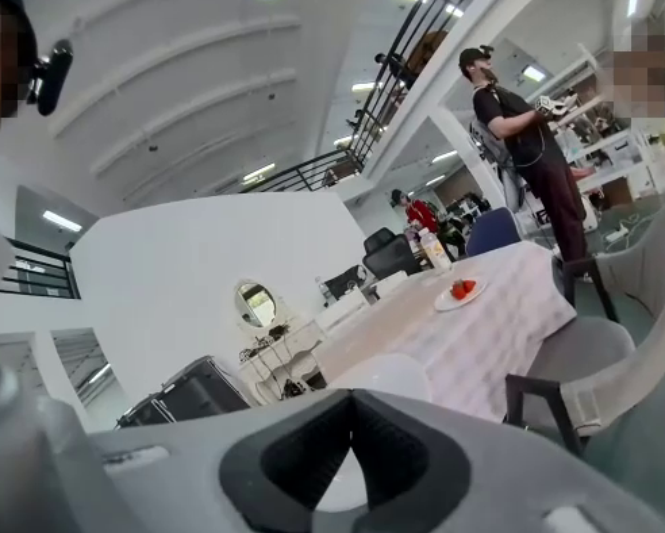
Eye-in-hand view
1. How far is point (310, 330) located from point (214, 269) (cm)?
136.2 cm
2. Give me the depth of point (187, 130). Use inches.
156.9 in
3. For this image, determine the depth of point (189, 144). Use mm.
4367 mm
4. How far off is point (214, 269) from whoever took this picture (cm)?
229.6 cm
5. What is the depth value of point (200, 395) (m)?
1.415 m
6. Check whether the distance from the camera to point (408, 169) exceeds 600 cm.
no
